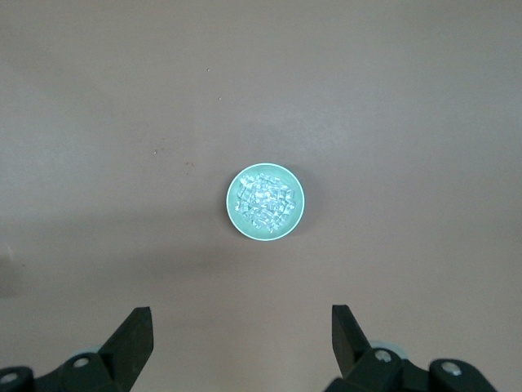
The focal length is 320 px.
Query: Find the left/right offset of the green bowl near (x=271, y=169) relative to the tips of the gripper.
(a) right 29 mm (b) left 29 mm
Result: a
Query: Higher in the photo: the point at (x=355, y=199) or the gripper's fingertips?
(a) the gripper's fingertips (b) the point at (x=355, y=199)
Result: b
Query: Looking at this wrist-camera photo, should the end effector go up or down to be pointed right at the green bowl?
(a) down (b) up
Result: b
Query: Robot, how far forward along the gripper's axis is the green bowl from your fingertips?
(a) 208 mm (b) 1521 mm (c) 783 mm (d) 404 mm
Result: d
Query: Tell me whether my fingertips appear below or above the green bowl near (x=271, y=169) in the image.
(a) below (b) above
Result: a
